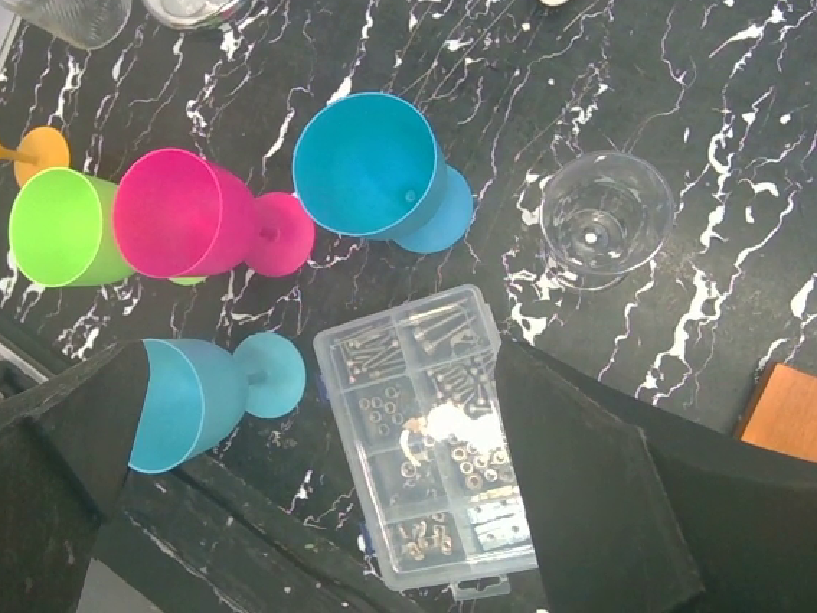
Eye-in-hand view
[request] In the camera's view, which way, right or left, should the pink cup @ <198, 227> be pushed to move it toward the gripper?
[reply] right
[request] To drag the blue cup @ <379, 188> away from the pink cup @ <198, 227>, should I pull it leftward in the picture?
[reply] no
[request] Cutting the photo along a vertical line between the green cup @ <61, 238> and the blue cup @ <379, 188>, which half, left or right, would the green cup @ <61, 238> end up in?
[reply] left
